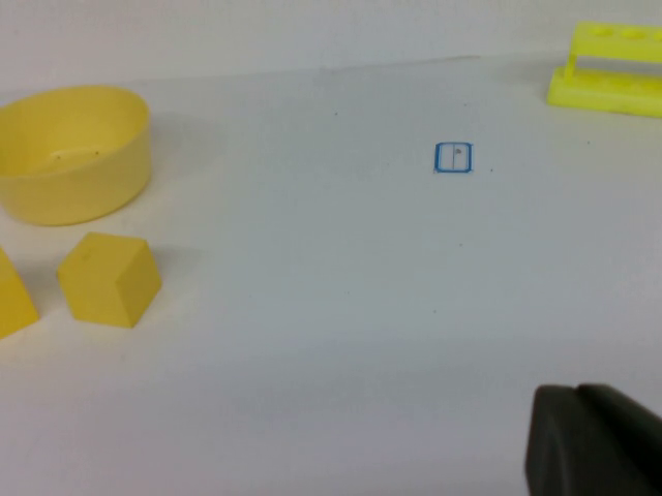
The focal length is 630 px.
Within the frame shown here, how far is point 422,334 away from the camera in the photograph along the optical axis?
345 mm

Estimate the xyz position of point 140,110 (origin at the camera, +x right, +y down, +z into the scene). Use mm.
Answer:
(-138, -111, 462)

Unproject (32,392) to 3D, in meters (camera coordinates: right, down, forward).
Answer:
(-0.156, 0.069, 0.333)

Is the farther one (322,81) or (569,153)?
(322,81)

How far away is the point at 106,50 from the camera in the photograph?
1.925ft

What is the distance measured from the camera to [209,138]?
0.518 meters

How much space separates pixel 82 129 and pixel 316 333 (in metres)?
0.278

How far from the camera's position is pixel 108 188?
0.425 metres

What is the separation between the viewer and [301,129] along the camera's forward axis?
52.0cm

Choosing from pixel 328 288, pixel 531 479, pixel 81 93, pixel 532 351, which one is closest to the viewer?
pixel 531 479

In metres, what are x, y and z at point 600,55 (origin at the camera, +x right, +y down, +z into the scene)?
(0.212, -0.162, 0.495)

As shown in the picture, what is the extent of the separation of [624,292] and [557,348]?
0.061 metres

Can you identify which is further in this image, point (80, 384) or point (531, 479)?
point (80, 384)

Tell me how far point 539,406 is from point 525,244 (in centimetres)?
29.8

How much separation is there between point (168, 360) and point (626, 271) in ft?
0.880

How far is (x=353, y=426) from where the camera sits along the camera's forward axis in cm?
30.5

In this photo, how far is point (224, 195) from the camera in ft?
1.494

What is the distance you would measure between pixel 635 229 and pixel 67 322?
0.351 m

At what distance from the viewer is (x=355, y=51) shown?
23.33 inches

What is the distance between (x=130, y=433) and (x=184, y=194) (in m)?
0.200

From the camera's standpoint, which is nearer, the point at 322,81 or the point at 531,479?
the point at 531,479

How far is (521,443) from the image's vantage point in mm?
293

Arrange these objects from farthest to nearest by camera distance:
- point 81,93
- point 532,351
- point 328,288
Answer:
1. point 81,93
2. point 328,288
3. point 532,351
